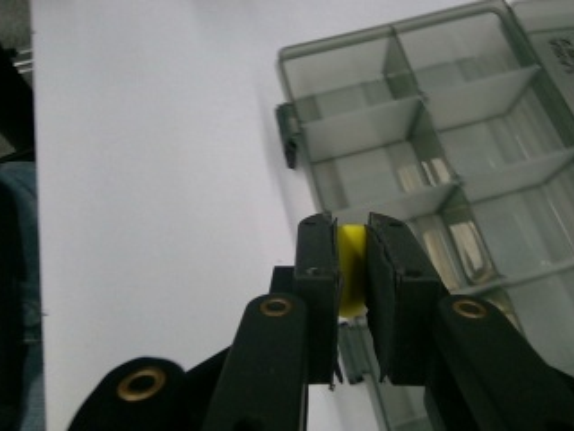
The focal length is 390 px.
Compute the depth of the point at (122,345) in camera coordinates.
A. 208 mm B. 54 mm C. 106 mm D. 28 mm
A.
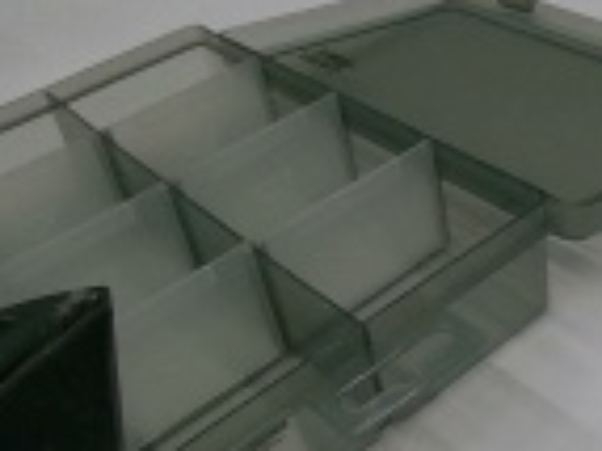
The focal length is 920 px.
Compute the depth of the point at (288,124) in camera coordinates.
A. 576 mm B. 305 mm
B.
